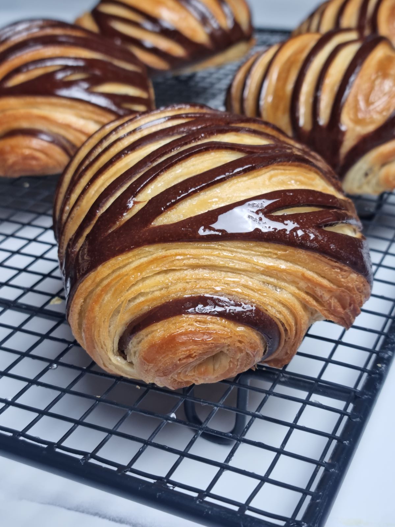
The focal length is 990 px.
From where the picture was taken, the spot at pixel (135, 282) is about 0.295 metres away.
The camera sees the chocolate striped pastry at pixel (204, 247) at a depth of 0.294 metres.
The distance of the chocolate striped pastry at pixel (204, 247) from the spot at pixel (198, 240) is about 0.003 metres.
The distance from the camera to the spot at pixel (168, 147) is 0.313 metres.
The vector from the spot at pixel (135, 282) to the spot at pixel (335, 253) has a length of 0.062 metres.
